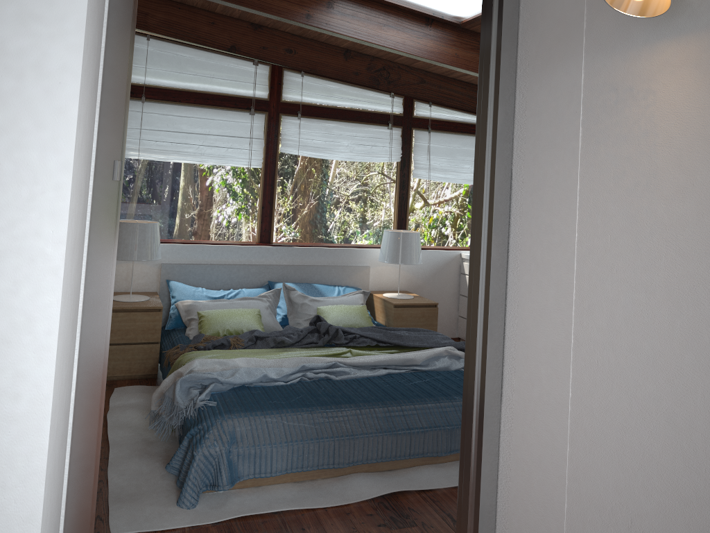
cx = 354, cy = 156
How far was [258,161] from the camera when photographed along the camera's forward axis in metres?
5.42

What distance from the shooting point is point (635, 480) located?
109 cm

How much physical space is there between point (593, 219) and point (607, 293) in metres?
0.15

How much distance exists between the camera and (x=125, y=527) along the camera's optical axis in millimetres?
2466

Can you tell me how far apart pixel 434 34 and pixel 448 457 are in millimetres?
2897

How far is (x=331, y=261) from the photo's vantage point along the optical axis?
556 centimetres

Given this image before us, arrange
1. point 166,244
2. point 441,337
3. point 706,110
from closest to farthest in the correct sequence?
1. point 706,110
2. point 441,337
3. point 166,244

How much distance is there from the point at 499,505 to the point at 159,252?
3.69 m

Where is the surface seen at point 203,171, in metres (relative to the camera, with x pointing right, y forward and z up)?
(-1.33, 5.29, -0.13)

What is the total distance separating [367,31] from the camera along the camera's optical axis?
441cm

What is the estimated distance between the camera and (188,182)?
17.2 feet

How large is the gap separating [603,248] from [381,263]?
15.2 ft

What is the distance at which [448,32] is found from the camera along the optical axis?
467 cm

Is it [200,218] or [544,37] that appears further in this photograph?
[200,218]

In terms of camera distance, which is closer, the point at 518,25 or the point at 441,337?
the point at 518,25

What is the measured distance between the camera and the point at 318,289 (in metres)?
5.29

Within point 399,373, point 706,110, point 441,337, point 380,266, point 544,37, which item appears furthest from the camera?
point 380,266

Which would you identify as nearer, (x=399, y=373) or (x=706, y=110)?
(x=706, y=110)

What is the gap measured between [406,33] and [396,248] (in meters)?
1.89

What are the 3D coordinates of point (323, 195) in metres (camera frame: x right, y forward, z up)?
(-0.30, 5.70, -0.36)

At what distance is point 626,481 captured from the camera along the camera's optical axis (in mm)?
1105

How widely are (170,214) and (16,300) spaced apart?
189 inches

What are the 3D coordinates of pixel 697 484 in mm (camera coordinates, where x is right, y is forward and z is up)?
(553, 977, -529)
